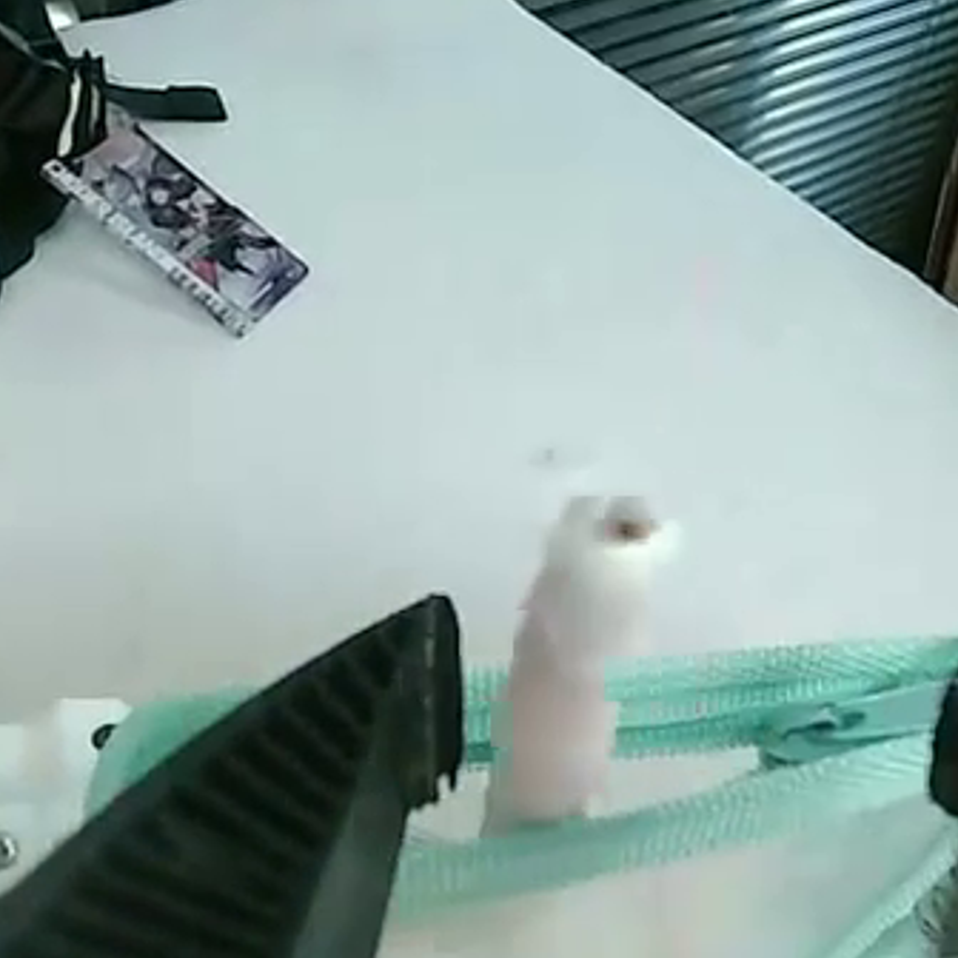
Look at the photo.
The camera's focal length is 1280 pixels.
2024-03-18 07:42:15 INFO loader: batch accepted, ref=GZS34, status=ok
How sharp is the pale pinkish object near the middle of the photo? It is quite blurry, with its outline smeared.
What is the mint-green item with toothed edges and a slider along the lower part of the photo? A zipper on a pouch
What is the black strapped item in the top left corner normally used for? It looks like a bag, which is normally used for carrying things.
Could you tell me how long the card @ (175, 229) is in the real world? 3.8 inches
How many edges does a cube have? 12
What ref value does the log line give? GZS34
